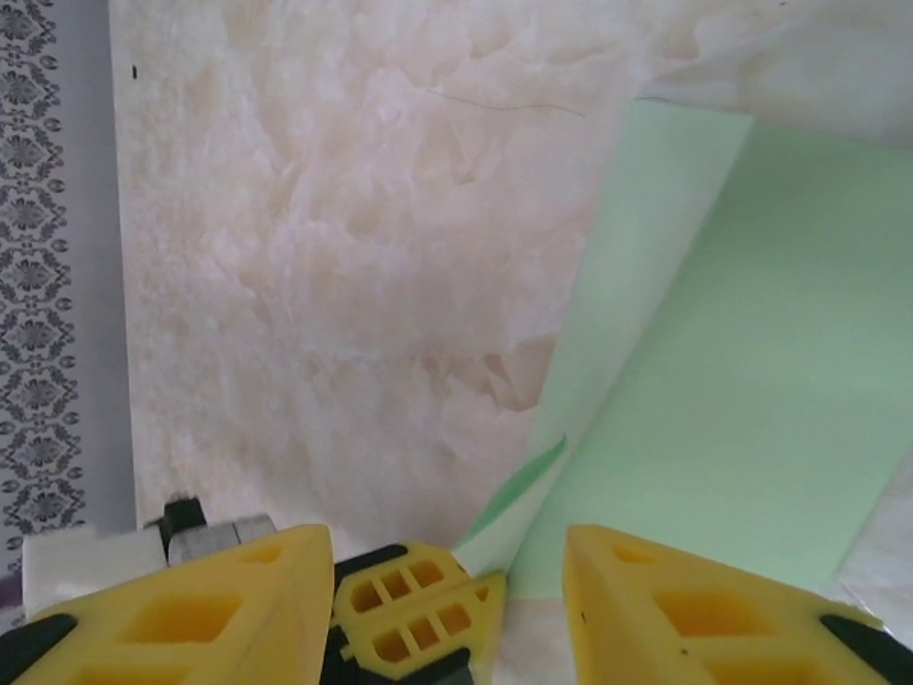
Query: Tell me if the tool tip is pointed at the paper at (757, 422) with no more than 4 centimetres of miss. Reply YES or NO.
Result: NO.
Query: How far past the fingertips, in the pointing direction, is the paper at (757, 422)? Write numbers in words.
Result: Six centimetres.
